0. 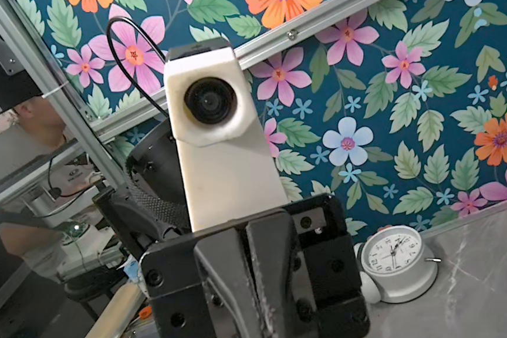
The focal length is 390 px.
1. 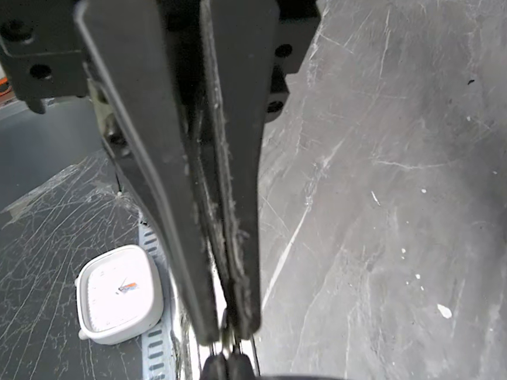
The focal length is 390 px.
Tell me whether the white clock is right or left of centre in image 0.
right
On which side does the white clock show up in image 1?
left
